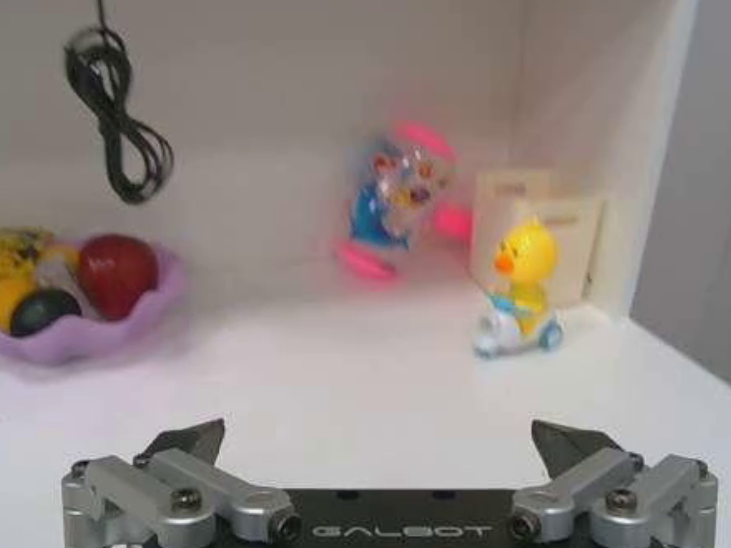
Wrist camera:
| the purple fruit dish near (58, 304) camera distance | 55.7 centimeters. |
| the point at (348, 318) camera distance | 66.5 centimeters. |
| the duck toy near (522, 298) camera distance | 58.9 centimeters. |
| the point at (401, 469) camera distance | 45.7 centimeters. |
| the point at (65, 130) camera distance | 65.5 centimeters. |
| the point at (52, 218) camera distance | 68.4 centimeters. |
